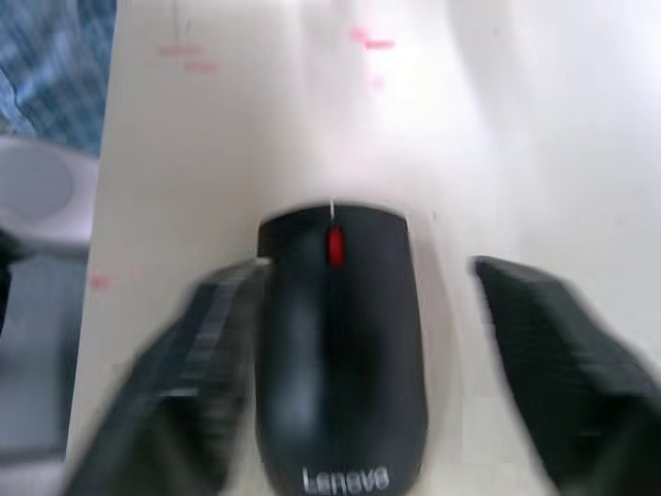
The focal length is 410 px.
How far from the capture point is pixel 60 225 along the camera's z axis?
12.53 inches

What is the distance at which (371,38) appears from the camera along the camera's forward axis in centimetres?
19.1

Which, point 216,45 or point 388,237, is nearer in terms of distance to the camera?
point 388,237

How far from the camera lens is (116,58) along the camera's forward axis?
0.622 feet

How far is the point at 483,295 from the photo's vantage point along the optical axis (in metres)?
0.10

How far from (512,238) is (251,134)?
118mm

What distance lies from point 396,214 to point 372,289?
0.03 meters

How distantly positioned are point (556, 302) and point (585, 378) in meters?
0.01

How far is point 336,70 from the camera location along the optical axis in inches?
7.33

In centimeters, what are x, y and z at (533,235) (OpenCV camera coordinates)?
(8.2, -0.5, 16.2)

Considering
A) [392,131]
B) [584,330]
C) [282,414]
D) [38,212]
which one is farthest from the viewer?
[38,212]

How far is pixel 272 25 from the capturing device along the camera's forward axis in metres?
0.19

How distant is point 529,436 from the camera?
0.07 metres

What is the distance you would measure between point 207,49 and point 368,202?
10.8 centimetres

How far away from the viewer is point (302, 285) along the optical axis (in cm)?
13.7

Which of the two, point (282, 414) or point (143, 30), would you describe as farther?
point (143, 30)

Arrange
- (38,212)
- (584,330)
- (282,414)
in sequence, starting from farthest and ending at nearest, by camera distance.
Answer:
(38,212), (282,414), (584,330)

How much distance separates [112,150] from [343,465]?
15.7 centimetres

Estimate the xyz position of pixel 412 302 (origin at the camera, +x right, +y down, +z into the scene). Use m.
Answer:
(0.029, 0.020, 0.145)

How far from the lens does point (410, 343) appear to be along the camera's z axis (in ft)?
0.45

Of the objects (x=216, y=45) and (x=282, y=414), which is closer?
(x=282, y=414)

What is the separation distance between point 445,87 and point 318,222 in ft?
0.31

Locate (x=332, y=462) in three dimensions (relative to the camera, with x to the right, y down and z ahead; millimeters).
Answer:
(1, 64, 120)
